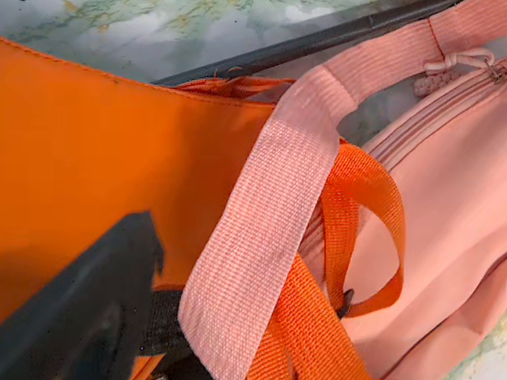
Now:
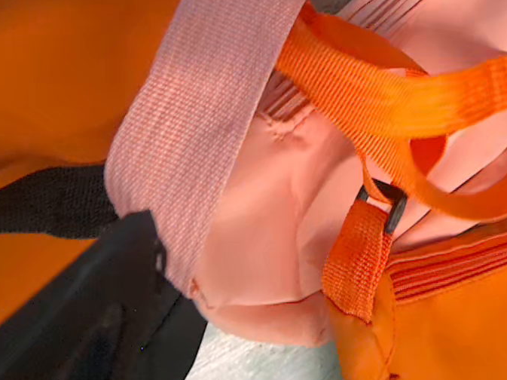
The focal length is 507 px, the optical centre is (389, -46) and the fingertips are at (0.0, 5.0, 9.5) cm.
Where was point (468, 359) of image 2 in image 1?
out of view
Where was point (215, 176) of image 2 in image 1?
[268, 295]
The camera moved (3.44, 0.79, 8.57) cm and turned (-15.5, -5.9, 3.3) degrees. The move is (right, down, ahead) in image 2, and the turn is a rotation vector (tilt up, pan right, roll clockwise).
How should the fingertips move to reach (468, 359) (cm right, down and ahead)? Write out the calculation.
Same point in image 1: out of view, so can't triangulate
Estimated depth ≈ 26.7 cm
Right of the camera ≈ 4.2 cm
Down from the camera ≈ 20.0 cm
From the fingertips = (right, down, depth) - fingertips = (4.2, 20.0, 26.7) - (0.0, 5.0, 9.5) = (4.2, 15.0, 17.2) cm
Between the fingers? no
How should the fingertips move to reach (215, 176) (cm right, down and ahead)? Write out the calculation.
Same point in image 1: (268, 295)
Lens distortion: small
With the camera's turn undone = (268, 295) rotated by (15.5, 5.9, -3.3) degrees = (347, 123)
Disparity in x = 347 - 215 = 132 px
Pixels from centre = 347 - 389 = -42 px
Depth = (focal length * move right - pixels from centre * move ahead) / disparity = (507 * 3.44 - (-42) * 8.57) / 132 = (1744.08 - (-359.94)) / 132 = 2104.02 / 132 = 15.9 cm
Right of the camera ≈ -5.5 cm
Down from the camera ≈ 6.6 cm
From the fingertips = (right, down, depth) - fingertips = (-5.5, 6.6, 15.9) - (0.0, 5.0, 9.5) = (-5.5, 1.6, 6.4) cm
Between the fingers? no
